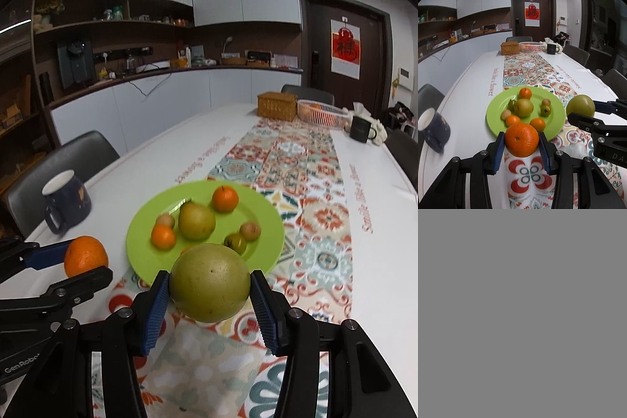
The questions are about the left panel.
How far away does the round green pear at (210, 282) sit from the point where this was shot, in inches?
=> 3.7 inches.
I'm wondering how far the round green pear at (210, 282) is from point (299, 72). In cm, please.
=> 199.2 centimeters.
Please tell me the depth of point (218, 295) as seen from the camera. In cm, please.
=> 9.4 centimeters.
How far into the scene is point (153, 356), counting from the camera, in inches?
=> 6.2 inches.
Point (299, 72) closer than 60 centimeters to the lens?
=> No.
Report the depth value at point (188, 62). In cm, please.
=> 142.7 centimeters.
